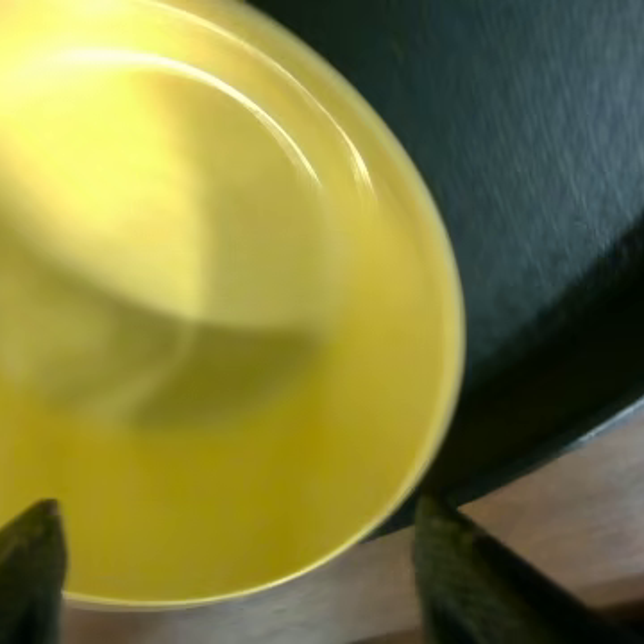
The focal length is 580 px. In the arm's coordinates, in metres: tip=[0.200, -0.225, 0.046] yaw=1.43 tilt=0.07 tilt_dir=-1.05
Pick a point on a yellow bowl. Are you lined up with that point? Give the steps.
Yellow bowl: at (70, 279)
Spot straight below the gripper: (253, 360)
Error right in the picture ≈ -0.041 m
Error up in the picture ≈ 0.020 m
Picture right, in the arm's axes = (cos(yaw), sin(yaw)) = (cos(1.43), sin(1.43)) = (0.140, 0.990)
Picture up, in the arm's axes = (-sin(yaw), cos(yaw)) = (-0.990, 0.140)
Move = error right · picture right + error up · picture up = -0.041 · (0.140, 0.990) + 0.020 · (-0.990, 0.140) = (-0.026, -0.038) m
Target = tip + move = (0.200, -0.225) + (-0.026, -0.038) = (0.174, -0.263) m
Length of the move = √((-0.026)² + (-0.038)²) = 0.046 m
Lined up (within 0.02 m)? 0.046 ≥ 0.02, so no
